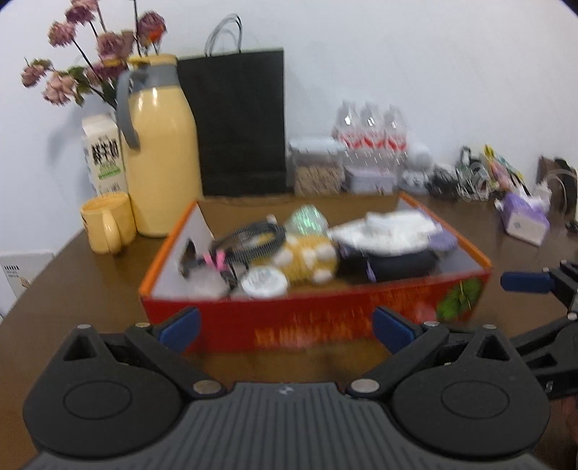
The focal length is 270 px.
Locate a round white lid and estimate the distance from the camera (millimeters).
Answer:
[264,282], 238 millimeters

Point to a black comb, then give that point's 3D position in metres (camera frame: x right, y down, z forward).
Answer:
[249,235], at (-0.044, -0.007, 0.313)

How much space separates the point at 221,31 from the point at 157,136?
357 mm

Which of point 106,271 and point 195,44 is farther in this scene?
point 195,44

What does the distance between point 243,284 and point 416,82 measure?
2.305 ft

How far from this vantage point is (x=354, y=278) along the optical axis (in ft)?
1.04

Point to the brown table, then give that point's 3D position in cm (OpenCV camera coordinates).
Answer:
(72, 289), at (-30.9, 6.9, 29.3)

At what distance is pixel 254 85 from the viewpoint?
0.47 meters

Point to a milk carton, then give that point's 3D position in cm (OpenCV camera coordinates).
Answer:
(103, 156), at (-37.1, -17.2, 43.1)

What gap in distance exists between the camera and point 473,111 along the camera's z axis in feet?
2.05

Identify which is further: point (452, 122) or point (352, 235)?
point (452, 122)

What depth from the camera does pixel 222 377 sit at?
20.3 cm

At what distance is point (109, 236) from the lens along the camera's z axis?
1.109 ft

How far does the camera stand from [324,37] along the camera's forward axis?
0.52 meters

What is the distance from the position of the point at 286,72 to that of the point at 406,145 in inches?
14.23

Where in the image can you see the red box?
(311, 322)

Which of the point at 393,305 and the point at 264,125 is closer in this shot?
the point at 393,305

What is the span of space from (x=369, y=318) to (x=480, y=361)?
16.1 cm

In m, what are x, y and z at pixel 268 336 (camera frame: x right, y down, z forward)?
(-0.016, 0.078, 0.213)

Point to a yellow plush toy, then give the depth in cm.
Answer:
[307, 257], 29.4 cm

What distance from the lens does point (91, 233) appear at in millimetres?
362

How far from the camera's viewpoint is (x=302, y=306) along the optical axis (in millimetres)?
198

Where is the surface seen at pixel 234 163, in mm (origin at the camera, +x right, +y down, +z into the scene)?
(-111, -163, 539)
